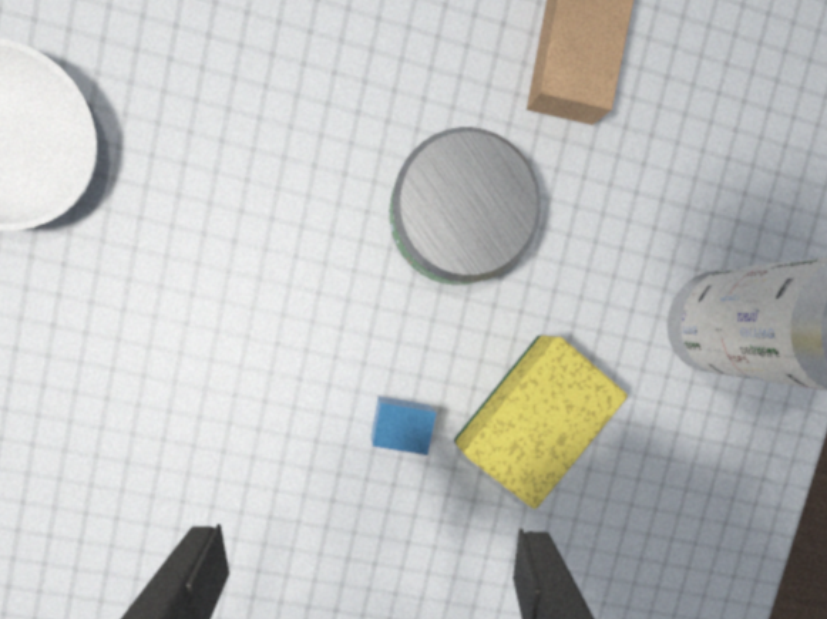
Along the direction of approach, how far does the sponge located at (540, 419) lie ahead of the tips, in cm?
16.4
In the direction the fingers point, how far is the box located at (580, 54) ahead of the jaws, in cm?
24.1
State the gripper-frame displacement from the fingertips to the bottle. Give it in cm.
right by 19.2 / up by 2.1 / forward by 12.6
